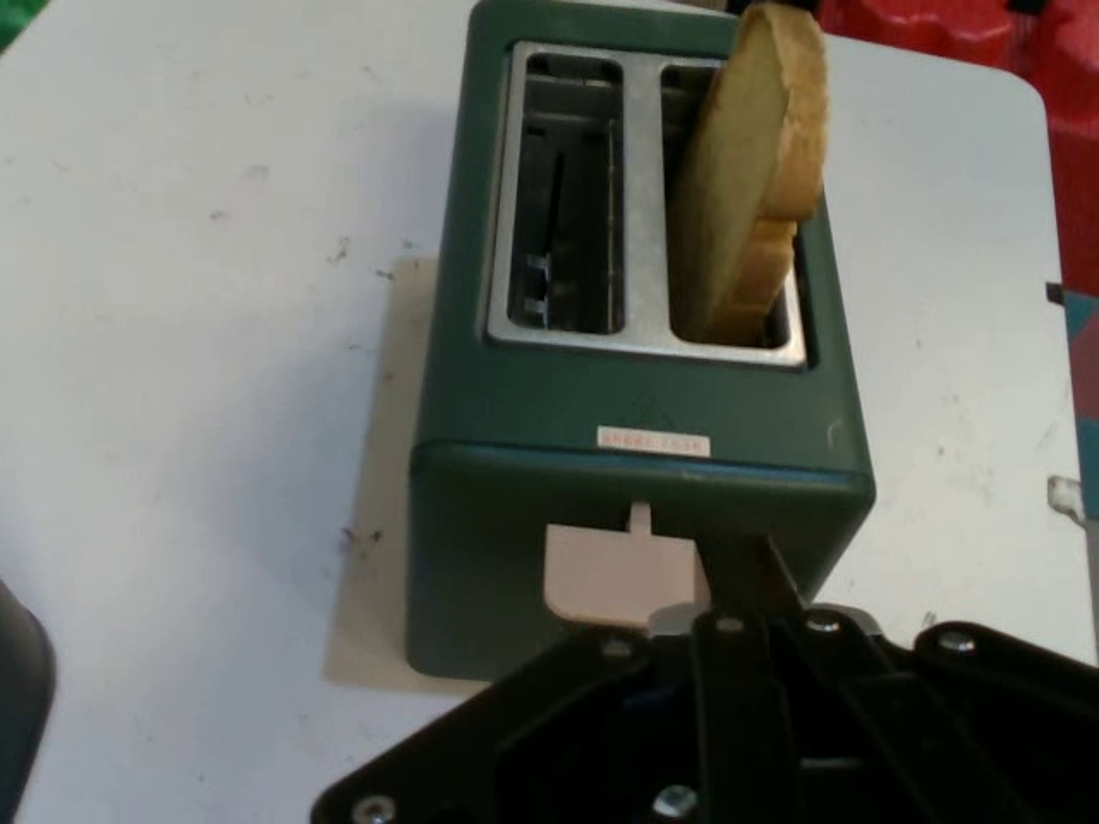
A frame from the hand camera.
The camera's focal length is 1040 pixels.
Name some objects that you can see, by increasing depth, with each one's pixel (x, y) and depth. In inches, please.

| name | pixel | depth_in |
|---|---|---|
| green toaster | [560, 387] | 11.3 |
| bread slice | [751, 170] | 12.2 |

